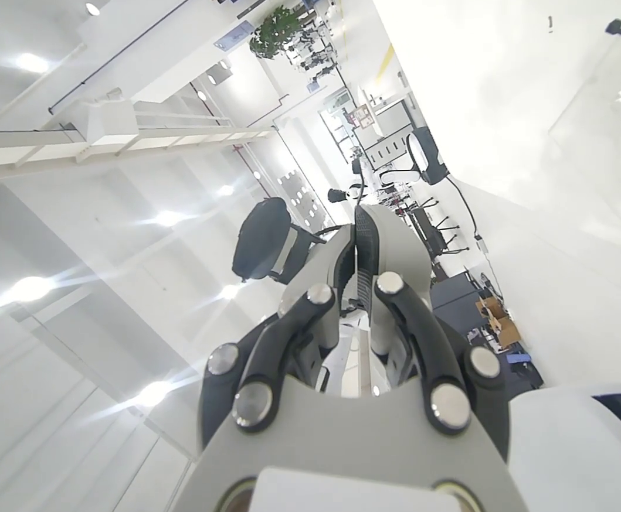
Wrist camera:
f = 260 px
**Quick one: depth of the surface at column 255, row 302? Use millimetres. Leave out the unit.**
6256

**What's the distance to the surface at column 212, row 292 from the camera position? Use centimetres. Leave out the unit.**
563.3

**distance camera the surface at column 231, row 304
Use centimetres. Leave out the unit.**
582.4

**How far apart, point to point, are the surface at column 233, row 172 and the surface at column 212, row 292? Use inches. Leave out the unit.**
127.8

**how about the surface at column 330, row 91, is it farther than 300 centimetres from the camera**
yes

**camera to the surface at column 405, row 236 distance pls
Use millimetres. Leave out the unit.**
100

